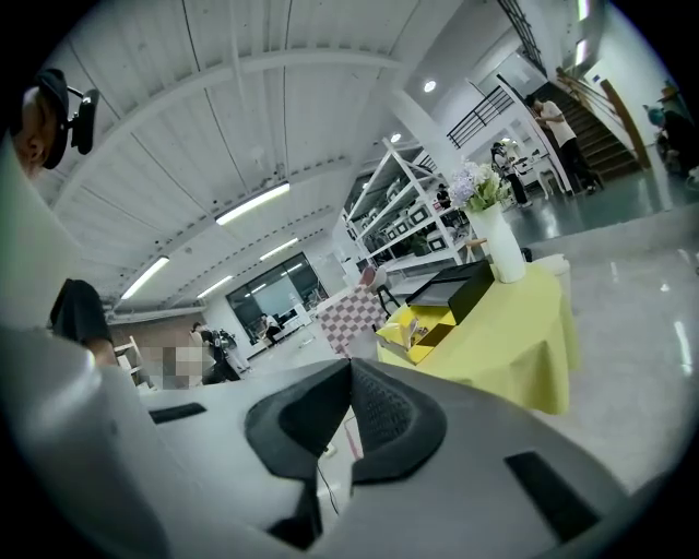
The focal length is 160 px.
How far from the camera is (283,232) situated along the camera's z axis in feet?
15.006

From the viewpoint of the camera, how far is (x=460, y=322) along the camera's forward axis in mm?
415

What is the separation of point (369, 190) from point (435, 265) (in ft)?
5.746

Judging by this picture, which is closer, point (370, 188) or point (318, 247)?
point (370, 188)

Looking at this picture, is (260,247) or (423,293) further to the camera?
(260,247)

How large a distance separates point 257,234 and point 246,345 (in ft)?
13.184

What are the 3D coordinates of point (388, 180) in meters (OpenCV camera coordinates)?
(0.570, -1.534, 2.339)

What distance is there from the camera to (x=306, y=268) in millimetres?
5862

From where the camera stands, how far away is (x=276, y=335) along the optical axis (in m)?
5.381

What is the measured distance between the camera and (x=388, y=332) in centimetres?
56.7

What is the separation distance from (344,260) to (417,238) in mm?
4012

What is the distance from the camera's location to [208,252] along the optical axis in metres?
3.118

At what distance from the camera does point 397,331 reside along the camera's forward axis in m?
0.564

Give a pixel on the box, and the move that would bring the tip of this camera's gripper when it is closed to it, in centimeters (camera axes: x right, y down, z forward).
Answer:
(425, 322), offset (25.9, 10.1, 42.0)

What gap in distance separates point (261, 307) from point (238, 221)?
10.973 ft

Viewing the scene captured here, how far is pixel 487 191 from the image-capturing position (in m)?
0.345

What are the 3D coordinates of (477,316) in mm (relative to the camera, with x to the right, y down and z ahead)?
(356, 108, 394)

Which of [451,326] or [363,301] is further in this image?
[363,301]
